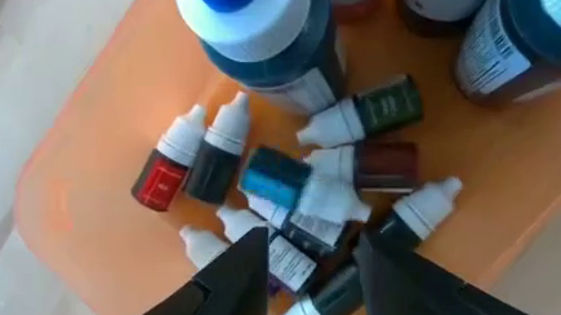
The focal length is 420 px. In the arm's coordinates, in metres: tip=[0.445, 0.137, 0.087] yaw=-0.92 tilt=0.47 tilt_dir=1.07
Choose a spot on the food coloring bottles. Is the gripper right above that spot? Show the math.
Food coloring bottles: pixel (293, 181)
Spot straight below the gripper: (336, 239)
Error right in the picture ≈ -0.014 m
Error up in the picture ≈ 0.021 m
Picture right, in the arm's axes = (cos(yaw), sin(yaw)) = (cos(-0.92), sin(-0.92)) = (0.606, -0.796)
Picture up, in the arm's axes = (-sin(yaw), cos(yaw)) = (0.796, 0.606)
Move = error right · picture right + error up · picture up = -0.014 · (0.606, -0.796) + 0.021 · (0.796, 0.606) = (0.008, 0.024) m
Target = tip + move = (0.445, 0.137) + (0.008, 0.024) = (0.453, 0.161) m
Length of the move = √(0.008² + 0.024²) = 0.025 m
Lined up (within 0.02 m)? 0.025 ≥ 0.02, so no
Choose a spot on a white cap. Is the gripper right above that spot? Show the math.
White cap: pixel (312, 310)
Spot straight below the gripper: (336, 239)
Error right in the picture ≈ -0.010 m
Error up in the picture ≈ -0.028 m
Picture right, in the arm's axes = (cos(yaw), sin(yaw)) = (cos(-0.92), sin(-0.92)) = (0.606, -0.796)
Picture up, in the arm's axes = (-sin(yaw), cos(yaw)) = (0.796, 0.606)
Move = error right · picture right + error up · picture up = -0.010 · (0.606, -0.796) + (-0.028) · (0.796, 0.606) = (-0.028, -0.009) m
Target = tip + move = (0.445, 0.137) + (-0.028, -0.009) = (0.417, 0.128) m
Length of the move = √((-0.028)² + (-0.009)²) = 0.029 m
Lined up (within 0.02 m)? 0.029 ≥ 0.02, so no
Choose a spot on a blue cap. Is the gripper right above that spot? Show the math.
Blue cap: pixel (243, 0)
Spot straight below the gripper: (336, 239)
Error right in the picture ≈ -0.010 m
Error up in the picture ≈ 0.051 m
Picture right, in the arm's axes = (cos(yaw), sin(yaw)) = (cos(-0.92), sin(-0.92)) = (0.606, -0.796)
Picture up, in the arm's axes = (-sin(yaw), cos(yaw)) = (0.796, 0.606)
Move = error right · picture right + error up · picture up = -0.010 · (0.606, -0.796) + 0.051 · (0.796, 0.606) = (0.035, 0.039) m
Target = tip + move = (0.445, 0.137) + (0.035, 0.039) = (0.480, 0.176) m
Length of the move = √(0.035² + 0.039²) = 0.052 m
Lined up (within 0.02 m)? 0.052 ≥ 0.02, so no
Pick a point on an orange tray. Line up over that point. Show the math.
Orange tray: pixel (62, 202)
Spot straight below the gripper: (336, 239)
Error right in the picture ≈ -0.137 m
Error up in the picture ≈ 0.015 m
Picture right, in the arm's axes = (cos(yaw), sin(yaw)) = (cos(-0.92), sin(-0.92)) = (0.606, -0.796)
Picture up, in the arm's axes = (-sin(yaw), cos(yaw)) = (0.796, 0.606)
Move = error right · picture right + error up · picture up = -0.137 · (0.606, -0.796) + 0.015 · (0.796, 0.606) = (-0.071, 0.118) m
Target = tip + move = (0.445, 0.137) + (-0.071, 0.118) = (0.374, 0.255) m
Length of the move = √((-0.071)² + 0.118²) = 0.138 m
Already lined up (within 0.02 m)? 0.138 ≥ 0.02, so no
